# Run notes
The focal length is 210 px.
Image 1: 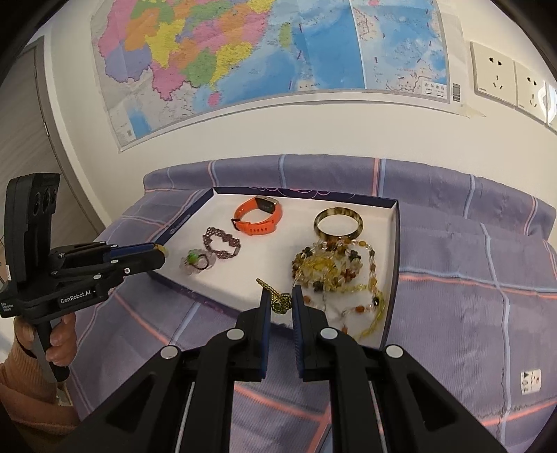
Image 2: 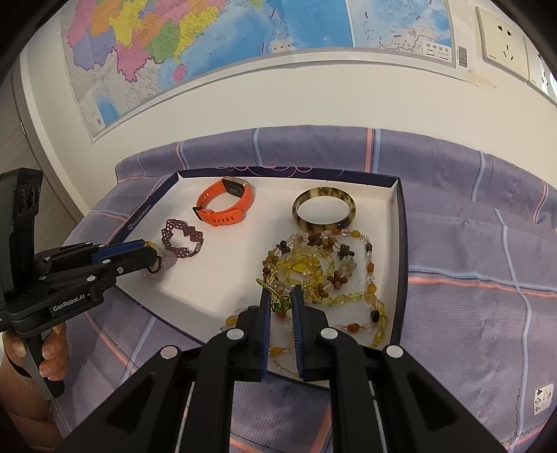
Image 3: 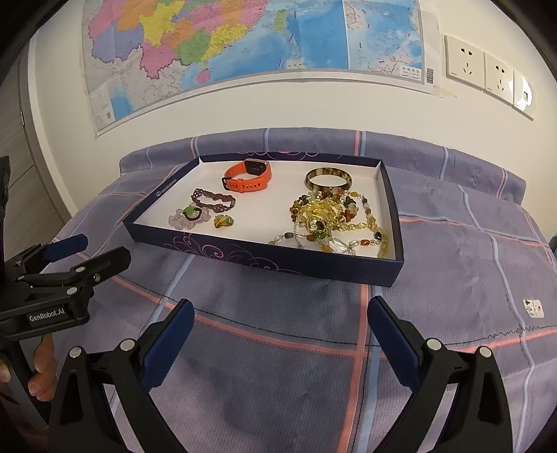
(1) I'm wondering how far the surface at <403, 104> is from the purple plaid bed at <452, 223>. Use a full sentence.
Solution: A straight line from the purple plaid bed at <452, 223> to the surface at <403, 104> would be 224 mm long.
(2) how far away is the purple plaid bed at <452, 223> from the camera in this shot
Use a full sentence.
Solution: The range from the camera to the purple plaid bed at <452, 223> is 189 mm.
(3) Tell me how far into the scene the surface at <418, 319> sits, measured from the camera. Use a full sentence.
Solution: Along the camera's viewing axis, the surface at <418, 319> is 126 mm out.
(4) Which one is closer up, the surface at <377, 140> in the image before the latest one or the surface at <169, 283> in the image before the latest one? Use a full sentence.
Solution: Of the surface at <377, 140> in the image before the latest one and the surface at <169, 283> in the image before the latest one, nearest the camera position is the surface at <169, 283> in the image before the latest one.
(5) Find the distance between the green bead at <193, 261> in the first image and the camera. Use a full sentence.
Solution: The green bead at <193, 261> in the first image lies at roughly 235 mm from the camera.
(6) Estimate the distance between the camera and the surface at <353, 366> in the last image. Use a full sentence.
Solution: Seen from the camera, the surface at <353, 366> in the last image lies at a depth of 114 mm.
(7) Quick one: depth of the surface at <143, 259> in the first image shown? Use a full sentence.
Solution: Measured from the camera, the surface at <143, 259> in the first image shown is 158 mm away.
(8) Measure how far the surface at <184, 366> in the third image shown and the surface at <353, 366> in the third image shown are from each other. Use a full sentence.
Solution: The direct distance between the surface at <184, 366> in the third image shown and the surface at <353, 366> in the third image shown works out to 115 mm.
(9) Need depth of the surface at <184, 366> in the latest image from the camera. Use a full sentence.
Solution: The z-distance from the camera to the surface at <184, 366> in the latest image is 121 mm.
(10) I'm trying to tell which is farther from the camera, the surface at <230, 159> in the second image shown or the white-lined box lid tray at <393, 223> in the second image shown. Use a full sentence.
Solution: Of the surface at <230, 159> in the second image shown and the white-lined box lid tray at <393, 223> in the second image shown, the one sitting further away is the surface at <230, 159> in the second image shown.
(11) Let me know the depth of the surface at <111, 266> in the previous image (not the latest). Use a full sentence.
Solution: The surface at <111, 266> in the previous image (not the latest) has a depth from the camera of 125 mm.
